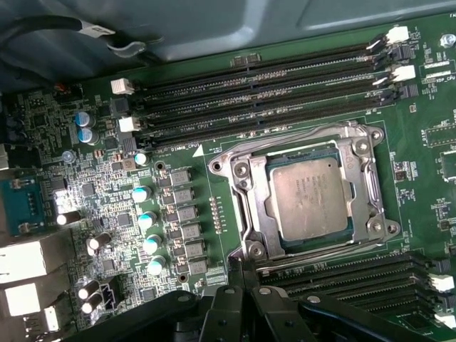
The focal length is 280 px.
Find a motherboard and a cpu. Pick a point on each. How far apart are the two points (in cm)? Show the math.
Motherboard: pixel (107, 114), depth ≈ 16.3 cm
Cpu: pixel (309, 196), depth ≈ 15.9 cm
Offset in the image plane ≈ 12.5 cm
Depth offset = 16.3 - 15.9 = 0.4 cm
Distance = √(offset in the image plane² + depth offset²) = √(12.5² + 0.4²) = 12.5 cm
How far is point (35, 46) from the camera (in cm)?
12.0
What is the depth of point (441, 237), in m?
0.169
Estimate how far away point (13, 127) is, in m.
0.157
